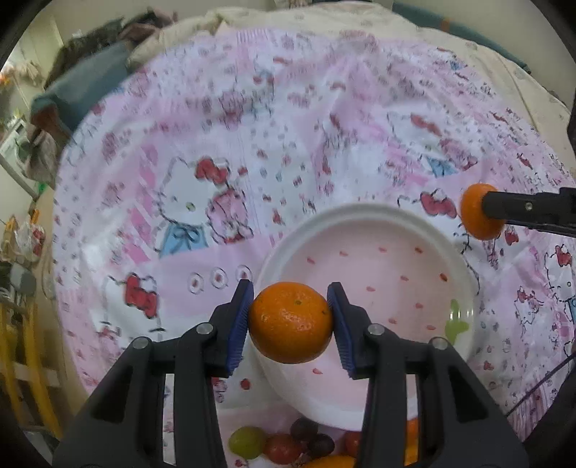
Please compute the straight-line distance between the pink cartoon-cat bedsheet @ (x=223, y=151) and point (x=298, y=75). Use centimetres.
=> 20.9
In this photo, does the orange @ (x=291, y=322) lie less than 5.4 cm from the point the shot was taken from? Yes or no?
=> no
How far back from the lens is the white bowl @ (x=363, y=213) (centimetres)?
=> 20.4
